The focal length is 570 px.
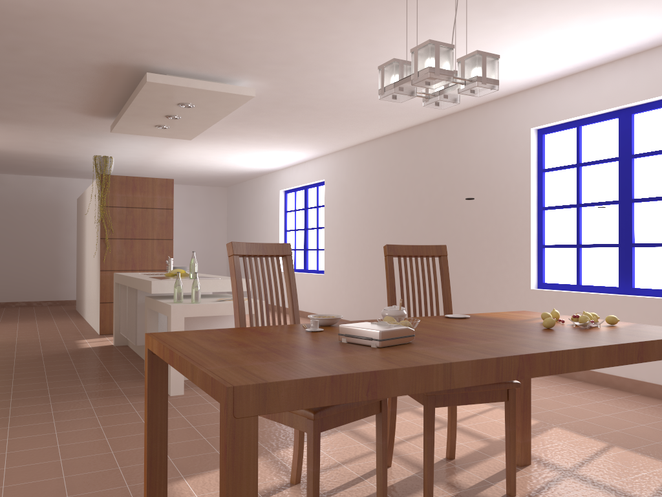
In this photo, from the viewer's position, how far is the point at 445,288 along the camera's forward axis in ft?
9.30

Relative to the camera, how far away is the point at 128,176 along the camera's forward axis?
7.30 m

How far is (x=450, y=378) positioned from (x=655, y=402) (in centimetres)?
323

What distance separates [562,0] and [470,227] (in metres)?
2.74

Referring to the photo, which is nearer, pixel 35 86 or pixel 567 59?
pixel 567 59

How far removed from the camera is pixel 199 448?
9.77 feet

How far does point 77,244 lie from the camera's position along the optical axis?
10127 mm

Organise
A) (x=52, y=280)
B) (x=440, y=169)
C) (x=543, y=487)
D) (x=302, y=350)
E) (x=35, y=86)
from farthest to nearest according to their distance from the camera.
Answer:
1. (x=52, y=280)
2. (x=440, y=169)
3. (x=35, y=86)
4. (x=543, y=487)
5. (x=302, y=350)

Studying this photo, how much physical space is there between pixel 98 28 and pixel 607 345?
3.60 m

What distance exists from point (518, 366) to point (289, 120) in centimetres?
519

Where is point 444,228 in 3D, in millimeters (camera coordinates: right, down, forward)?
(1218, -212, 6154)

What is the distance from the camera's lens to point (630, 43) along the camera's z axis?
4.03 metres

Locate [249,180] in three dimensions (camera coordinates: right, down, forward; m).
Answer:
(-1.64, -1.37, 11.51)

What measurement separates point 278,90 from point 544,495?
157 inches

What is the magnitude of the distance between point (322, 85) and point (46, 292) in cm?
841

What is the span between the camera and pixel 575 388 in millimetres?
4352

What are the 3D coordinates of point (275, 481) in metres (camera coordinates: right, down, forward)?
(-0.25, 1.04, 2.55)

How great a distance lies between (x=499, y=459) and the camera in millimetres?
2833

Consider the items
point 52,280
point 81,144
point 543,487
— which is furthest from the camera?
point 52,280

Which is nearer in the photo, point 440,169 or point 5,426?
point 5,426

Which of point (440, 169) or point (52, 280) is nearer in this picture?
point (440, 169)

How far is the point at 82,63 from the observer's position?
448 cm

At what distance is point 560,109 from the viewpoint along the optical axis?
4829 millimetres
